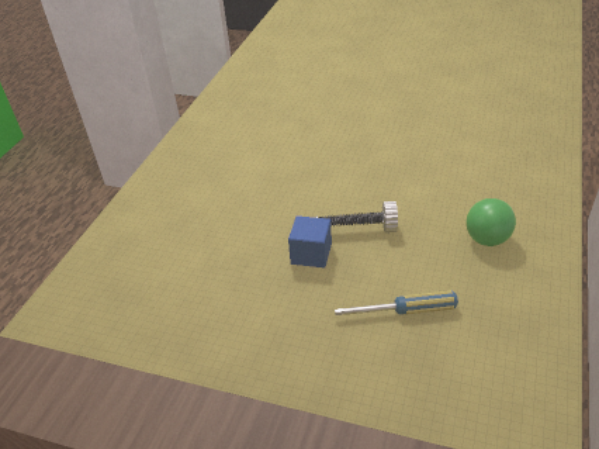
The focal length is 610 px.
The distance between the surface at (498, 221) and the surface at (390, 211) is 5 in.
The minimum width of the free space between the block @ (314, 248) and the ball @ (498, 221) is 6 in.
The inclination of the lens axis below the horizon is 41 degrees.
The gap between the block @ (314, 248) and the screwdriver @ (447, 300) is 3 in.
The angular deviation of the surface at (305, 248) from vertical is 1 degree.
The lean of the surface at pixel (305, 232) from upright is 89 degrees.
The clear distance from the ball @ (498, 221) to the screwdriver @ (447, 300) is 3 in.
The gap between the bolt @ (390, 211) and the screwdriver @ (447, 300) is 4 in.
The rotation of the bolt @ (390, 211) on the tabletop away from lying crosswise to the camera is 2 degrees.
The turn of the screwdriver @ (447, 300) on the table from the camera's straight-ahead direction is 88 degrees.
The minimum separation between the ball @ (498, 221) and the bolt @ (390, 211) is 3 in.
